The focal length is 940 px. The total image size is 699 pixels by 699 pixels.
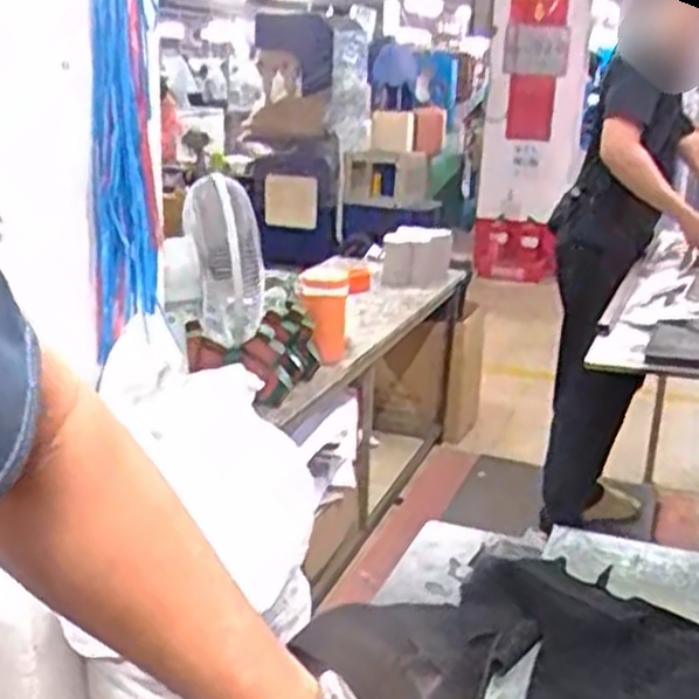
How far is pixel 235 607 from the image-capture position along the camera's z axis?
1.621ft

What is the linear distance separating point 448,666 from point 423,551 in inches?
7.44

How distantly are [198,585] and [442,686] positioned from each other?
35.5cm

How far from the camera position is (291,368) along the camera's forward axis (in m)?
2.27

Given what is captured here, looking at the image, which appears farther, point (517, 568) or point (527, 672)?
point (517, 568)

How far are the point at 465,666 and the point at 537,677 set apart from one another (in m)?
0.07

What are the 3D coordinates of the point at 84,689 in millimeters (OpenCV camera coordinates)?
(-457, 586, 1609)

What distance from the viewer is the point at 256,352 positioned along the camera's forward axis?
216.0 centimetres

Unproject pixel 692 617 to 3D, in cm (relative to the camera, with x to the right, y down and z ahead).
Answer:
(30.4, 23.8, 82.2)

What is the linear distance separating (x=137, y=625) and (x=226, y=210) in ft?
4.64

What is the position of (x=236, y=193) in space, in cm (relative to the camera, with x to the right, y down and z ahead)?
(-22.8, -31.5, 190.1)

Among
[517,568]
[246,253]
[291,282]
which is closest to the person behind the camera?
[517,568]

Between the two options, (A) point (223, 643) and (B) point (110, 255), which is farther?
(B) point (110, 255)

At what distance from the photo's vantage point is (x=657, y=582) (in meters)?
0.89

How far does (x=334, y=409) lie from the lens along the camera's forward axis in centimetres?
271.9

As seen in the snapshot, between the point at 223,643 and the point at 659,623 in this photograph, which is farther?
the point at 659,623

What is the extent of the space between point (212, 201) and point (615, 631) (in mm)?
1312

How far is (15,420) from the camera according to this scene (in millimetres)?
367

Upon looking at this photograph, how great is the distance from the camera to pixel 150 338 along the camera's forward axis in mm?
1568

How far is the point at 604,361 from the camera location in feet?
6.14

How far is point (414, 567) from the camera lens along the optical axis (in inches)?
36.89

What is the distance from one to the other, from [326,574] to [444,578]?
73.00 inches

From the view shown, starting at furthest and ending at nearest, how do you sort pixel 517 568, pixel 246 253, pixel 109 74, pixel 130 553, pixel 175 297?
pixel 175 297 → pixel 246 253 → pixel 109 74 → pixel 517 568 → pixel 130 553
